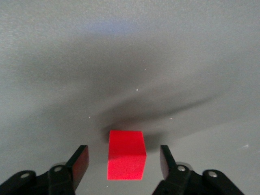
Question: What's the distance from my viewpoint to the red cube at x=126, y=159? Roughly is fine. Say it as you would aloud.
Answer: fourteen centimetres

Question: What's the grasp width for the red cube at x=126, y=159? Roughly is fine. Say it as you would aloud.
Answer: three centimetres

